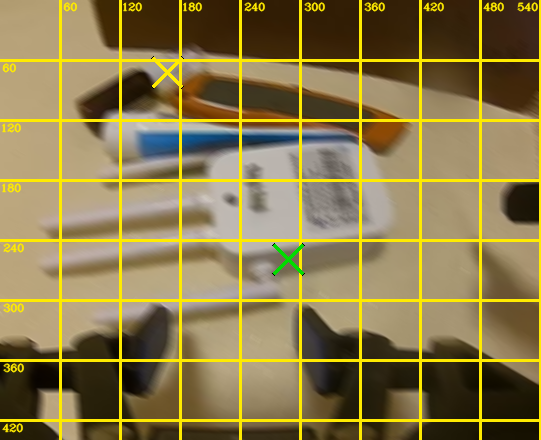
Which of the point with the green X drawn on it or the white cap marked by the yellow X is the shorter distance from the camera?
point with the green X drawn on it
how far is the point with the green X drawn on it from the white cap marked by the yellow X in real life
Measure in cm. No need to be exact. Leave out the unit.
15
